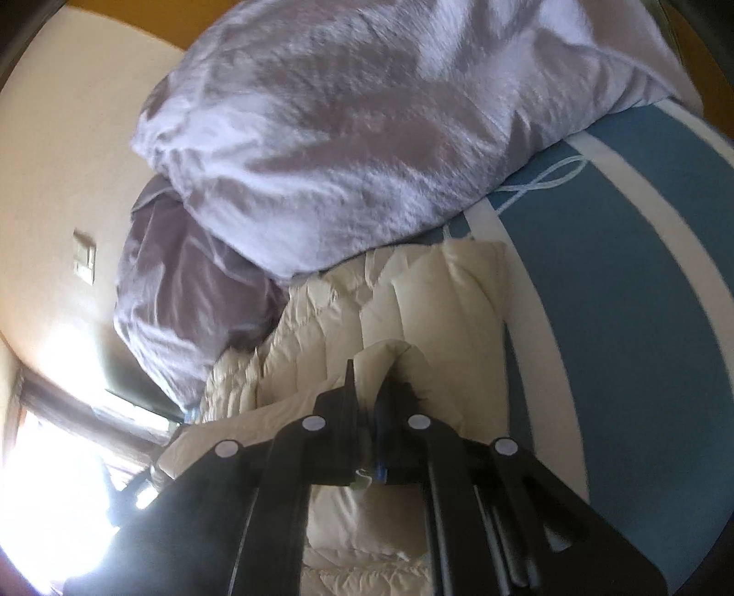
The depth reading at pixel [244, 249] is 306 millimeters.
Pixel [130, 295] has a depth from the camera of 398 millimeters.
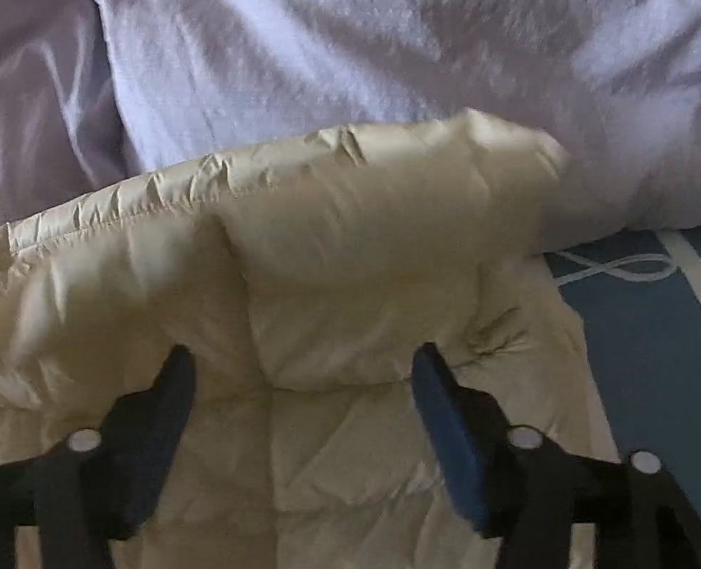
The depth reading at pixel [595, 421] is 185 millimeters.
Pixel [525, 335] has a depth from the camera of 175 millimeters.
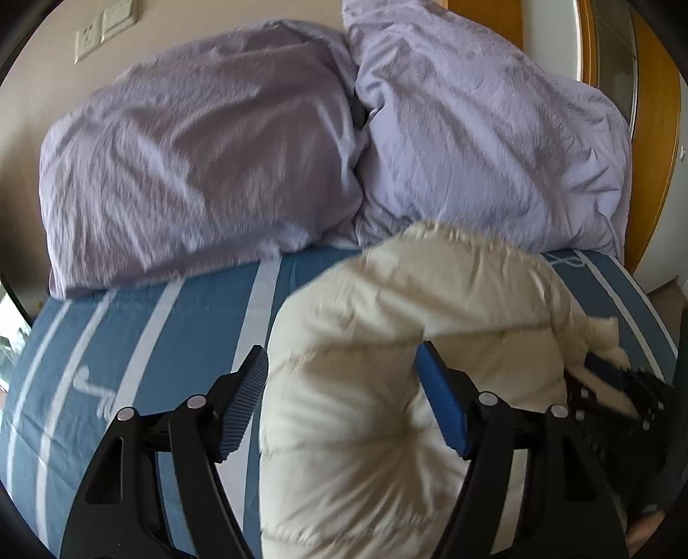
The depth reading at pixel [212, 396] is 73 millimeters.
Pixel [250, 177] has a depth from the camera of 258 millimeters.
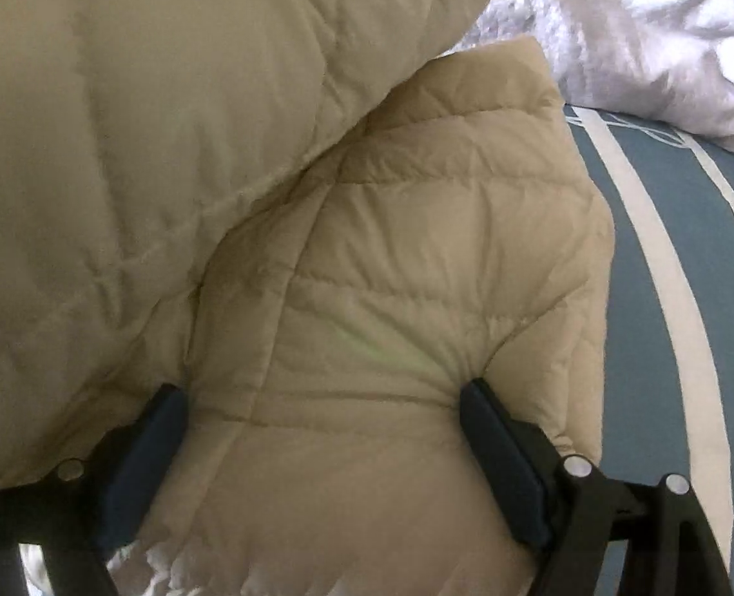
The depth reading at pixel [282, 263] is 106 millimeters.
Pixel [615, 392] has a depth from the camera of 147 millimeters.
